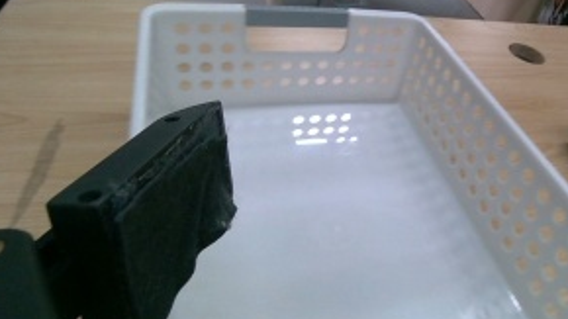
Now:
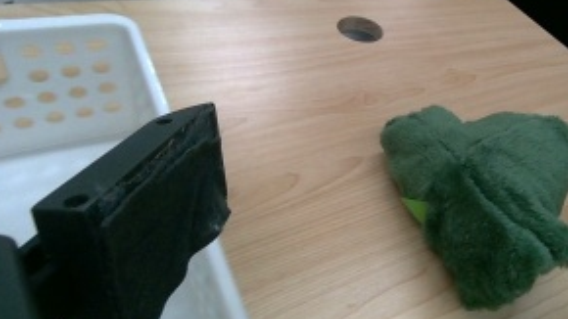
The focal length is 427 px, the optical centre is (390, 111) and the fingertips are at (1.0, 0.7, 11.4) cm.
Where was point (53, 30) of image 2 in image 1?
[381, 18]
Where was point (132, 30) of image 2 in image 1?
[426, 24]
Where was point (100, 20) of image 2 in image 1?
[405, 15]
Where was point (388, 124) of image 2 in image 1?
out of view
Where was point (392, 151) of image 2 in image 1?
out of view
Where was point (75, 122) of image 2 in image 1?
[364, 85]
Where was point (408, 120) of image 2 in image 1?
out of view
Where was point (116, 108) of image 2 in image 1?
[390, 79]
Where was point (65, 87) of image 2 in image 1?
[369, 58]
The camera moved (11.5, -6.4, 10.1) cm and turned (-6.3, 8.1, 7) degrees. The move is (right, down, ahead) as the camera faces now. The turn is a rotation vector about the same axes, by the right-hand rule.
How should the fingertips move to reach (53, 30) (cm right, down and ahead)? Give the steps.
Match in image 1: (381, 18)
Lens distortion: small
Without the rotation = (381, 18) rotated by (6.3, -8.1, -7) degrees = (304, -29)
Disparity in x = 304 − 53 = 251 px
Pixels from centre = 304 − 390 = -86 px
Depth = (focal length × move right − pixels from centre × move ahead) ÷ disparity = (427 × 11.5 − (-86) × 10.1) ÷ 251 = (4910.5 − (-868.6)) ÷ 251 = 5779.1 ÷ 251 = 23.0 cm
Right of the camera ≈ -18.3 cm
Down from the camera ≈ -4.5 cm
Offset = (right, down, depth) − fingertips = (-18.3, -4.5, 23.0) − (1.0, 0.7, 11.4) = (-19.3, -5.2, 11.6) cm
Would closing now pinch that exact spot? no
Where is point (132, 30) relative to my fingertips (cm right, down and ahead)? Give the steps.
Match in image 1: (426, 24)
Lens distortion: small
Without the rotation = (426, 24) rotated by (6.3, -8.1, -7) degrees = (352, -26)
Disparity in x = 352 − 132 = 220 px
Pixels from centre = 352 − 390 = -38 px
Depth = (focal length × move right − pixels from centre × move ahead) ÷ disparity = (427 × 11.5 − (-38) × 10.1) ÷ 220 = (4910.5 − (-383.8)) ÷ 220 = 5294.3 ÷ 220 = 24.1 cm
Right of the camera = (x − centre x) × depth ÷ focal length = (132 − 390) × 24.1 ÷ 427 = -14.6 cm
Down from the camera = (y − centre y) × depth ÷ focal length = (30 − 111) × 24.1 ÷ 427 = -4.6 cm
Offset = (right, down, depth) − fingertips = (-14.6, -4.6, 24.1) − (1.0, 0.7, 11.4) = (-15.6, -5.3, 12.7) cm
Would closing now pinch that exact spot? no
